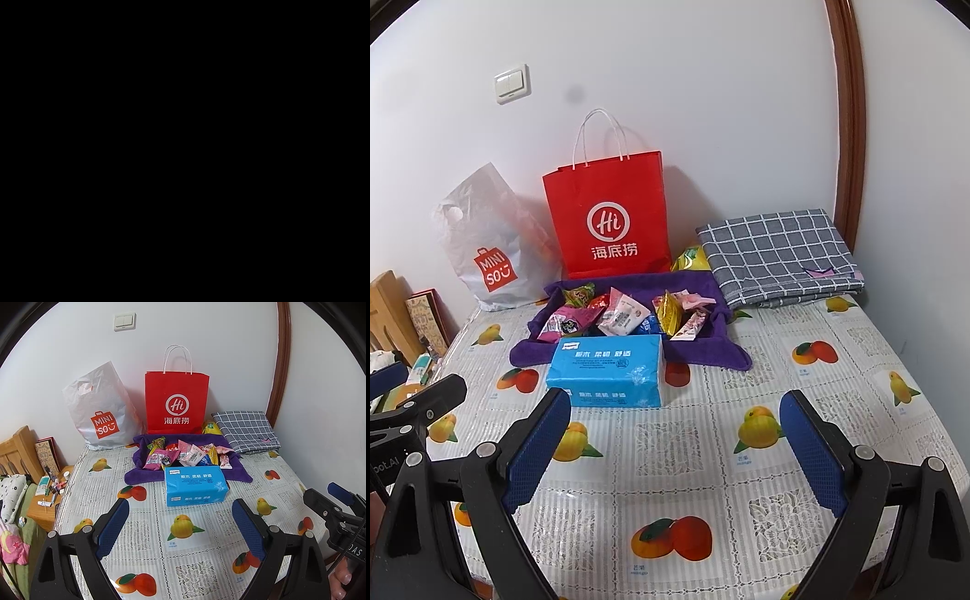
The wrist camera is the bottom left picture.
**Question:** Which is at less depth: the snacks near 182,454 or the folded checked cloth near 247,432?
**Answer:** snacks

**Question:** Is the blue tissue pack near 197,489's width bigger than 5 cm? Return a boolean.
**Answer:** True

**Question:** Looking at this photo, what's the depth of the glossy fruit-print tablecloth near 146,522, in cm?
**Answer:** 30.3

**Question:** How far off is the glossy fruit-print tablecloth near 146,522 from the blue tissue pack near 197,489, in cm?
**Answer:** 14.4

